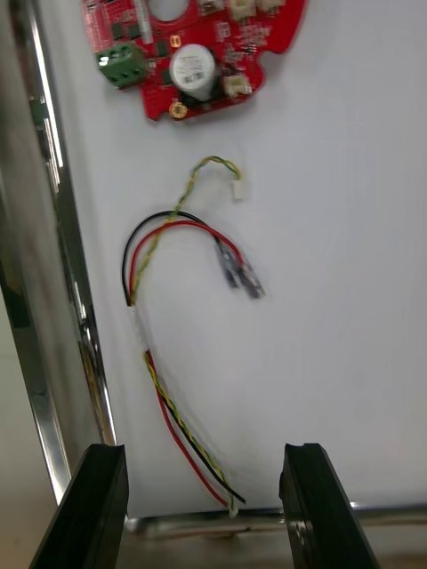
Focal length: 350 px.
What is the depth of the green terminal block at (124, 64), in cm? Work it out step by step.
True span ≈ 1.9 cm
Edges: (102, 73), (145, 57)
Apparent span = √((145 - 102)² + (73 - 57)²) = 46 px
Distance = focal length × true span / apparent span = 350 × 1.9 / 46 = 14.5 cm
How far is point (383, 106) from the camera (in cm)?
14.4
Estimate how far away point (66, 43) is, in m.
0.147
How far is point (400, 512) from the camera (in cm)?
18.8
